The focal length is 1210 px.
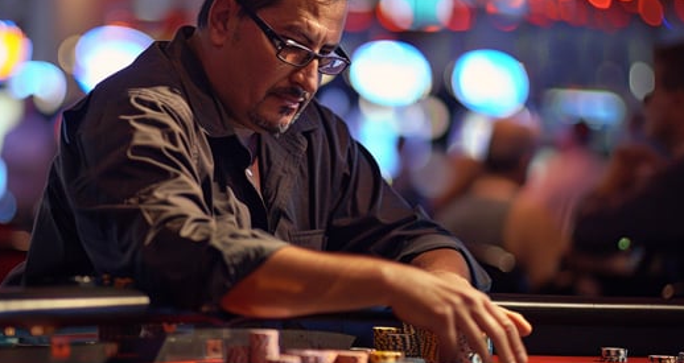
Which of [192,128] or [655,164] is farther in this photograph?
[655,164]

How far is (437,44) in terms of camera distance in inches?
551

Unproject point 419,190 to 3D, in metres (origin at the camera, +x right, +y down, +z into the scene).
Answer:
(0.69, 0.08, 10.89)

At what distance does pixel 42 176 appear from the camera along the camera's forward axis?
471 inches

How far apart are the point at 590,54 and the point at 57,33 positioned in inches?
212

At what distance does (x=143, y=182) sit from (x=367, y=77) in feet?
37.3

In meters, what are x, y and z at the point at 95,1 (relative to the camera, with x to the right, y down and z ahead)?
(-2.43, -1.77, 11.92)

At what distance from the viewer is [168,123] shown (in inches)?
95.8

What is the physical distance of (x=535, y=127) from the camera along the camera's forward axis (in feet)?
38.1

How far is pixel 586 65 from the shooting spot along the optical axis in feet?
41.0

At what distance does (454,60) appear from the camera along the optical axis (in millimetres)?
13589

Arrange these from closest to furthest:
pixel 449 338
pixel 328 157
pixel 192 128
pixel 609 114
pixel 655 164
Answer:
pixel 449 338 < pixel 192 128 < pixel 328 157 < pixel 655 164 < pixel 609 114

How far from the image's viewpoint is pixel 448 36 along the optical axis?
1396cm

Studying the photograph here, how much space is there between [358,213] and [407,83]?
10.4 metres

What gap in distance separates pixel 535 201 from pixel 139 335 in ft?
17.7

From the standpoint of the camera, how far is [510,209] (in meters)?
6.74

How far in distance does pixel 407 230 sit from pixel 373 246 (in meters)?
0.10

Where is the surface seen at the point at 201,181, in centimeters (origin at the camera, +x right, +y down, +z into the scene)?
(-30, 0, 260)

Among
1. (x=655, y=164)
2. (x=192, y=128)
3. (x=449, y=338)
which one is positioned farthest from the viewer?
(x=655, y=164)

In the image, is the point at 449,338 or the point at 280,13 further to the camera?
the point at 280,13

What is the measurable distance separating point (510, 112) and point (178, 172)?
10352 mm

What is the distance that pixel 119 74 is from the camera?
2.63 metres
